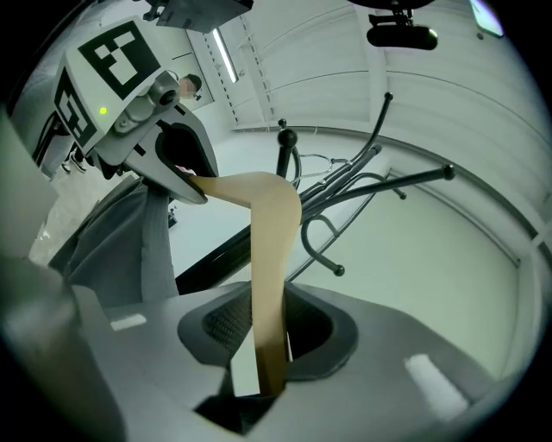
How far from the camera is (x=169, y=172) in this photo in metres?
0.11

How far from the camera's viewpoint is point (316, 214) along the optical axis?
8.70 inches

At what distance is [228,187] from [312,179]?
2.988 feet

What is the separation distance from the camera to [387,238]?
603 mm

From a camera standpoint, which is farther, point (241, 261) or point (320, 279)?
point (320, 279)

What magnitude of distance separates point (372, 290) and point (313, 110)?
2075mm

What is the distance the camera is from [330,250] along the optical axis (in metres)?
0.66

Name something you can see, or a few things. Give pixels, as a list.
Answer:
- coat rack [363, 186]
- garment [113, 232]
- hanger [271, 232]

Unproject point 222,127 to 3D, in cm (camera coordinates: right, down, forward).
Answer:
(-156.6, -267.4, 324.9)

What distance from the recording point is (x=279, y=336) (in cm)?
7.6

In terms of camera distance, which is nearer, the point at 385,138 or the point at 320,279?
the point at 320,279

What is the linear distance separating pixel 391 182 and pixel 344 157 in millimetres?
1087

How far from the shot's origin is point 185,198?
0.13m

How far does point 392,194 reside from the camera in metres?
0.79

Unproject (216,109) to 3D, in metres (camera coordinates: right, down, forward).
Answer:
(-1.707, -3.096, 2.885)

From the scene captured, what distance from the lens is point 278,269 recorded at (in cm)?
9.9

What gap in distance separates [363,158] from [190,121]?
344 mm

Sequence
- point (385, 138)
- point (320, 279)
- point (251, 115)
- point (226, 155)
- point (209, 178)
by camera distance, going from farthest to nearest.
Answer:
point (251, 115) > point (226, 155) > point (385, 138) > point (320, 279) > point (209, 178)
